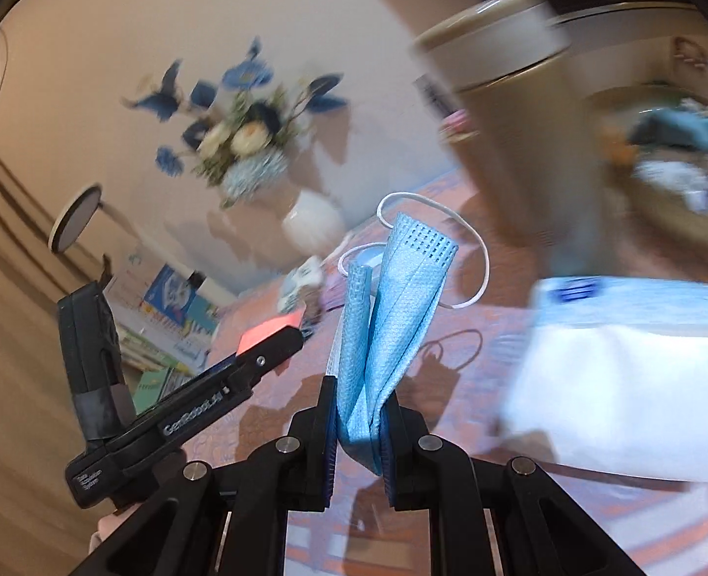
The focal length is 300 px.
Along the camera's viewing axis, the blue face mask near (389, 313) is 10.7 centimeters out.
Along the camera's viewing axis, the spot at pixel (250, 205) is 54.0 centimeters out.
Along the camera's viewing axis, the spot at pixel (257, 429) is 33.0 centimeters out.
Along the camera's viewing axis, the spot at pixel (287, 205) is 44.6 centimeters out.
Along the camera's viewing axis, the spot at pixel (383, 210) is 50.9 centimeters out.
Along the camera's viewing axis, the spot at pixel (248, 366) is 15.4 centimeters out.
